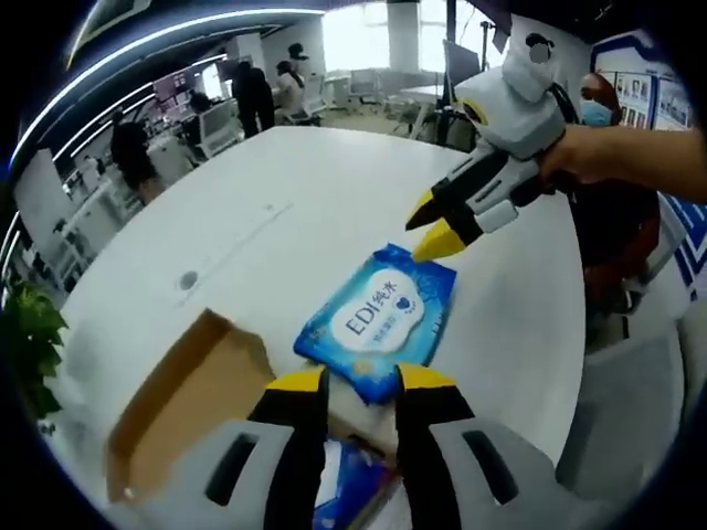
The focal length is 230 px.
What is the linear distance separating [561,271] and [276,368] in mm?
454

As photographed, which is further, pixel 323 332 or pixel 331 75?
pixel 331 75

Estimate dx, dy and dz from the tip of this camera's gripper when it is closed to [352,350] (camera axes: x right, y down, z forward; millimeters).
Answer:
(-6, 32, 84)

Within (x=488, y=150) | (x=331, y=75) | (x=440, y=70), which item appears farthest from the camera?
(x=331, y=75)

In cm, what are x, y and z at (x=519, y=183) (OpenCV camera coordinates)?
(11.4, -5.7, 13.3)

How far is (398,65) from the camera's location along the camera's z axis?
318.1 cm

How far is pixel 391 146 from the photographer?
2.010 ft

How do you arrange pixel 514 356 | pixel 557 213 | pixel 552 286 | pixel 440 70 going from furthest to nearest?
pixel 440 70
pixel 557 213
pixel 552 286
pixel 514 356

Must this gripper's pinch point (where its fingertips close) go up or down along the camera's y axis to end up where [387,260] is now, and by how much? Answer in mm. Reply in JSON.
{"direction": "up", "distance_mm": 54}

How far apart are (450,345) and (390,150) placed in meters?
0.53

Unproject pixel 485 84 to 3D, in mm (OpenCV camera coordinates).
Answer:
(85, -124, 109)

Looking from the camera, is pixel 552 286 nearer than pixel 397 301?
No

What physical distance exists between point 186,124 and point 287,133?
2490 mm

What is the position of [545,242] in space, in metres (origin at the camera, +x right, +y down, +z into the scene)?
(0.343, -0.039, 0.338)

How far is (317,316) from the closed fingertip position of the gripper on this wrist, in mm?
112

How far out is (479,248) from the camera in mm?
333

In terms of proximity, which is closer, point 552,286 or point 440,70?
point 552,286

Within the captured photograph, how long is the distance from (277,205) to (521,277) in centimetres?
45.5

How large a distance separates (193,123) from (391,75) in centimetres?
353.1

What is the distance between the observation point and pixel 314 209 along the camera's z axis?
419 mm

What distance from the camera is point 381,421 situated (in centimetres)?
19.1

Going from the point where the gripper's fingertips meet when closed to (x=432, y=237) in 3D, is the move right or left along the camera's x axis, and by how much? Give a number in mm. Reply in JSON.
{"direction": "right", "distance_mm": 59}

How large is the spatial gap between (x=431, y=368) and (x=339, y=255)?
0.20 m

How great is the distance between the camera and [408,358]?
208 mm

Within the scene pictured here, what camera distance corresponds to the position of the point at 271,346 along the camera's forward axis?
9.83 inches

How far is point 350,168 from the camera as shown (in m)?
0.52

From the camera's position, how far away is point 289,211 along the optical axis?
420mm
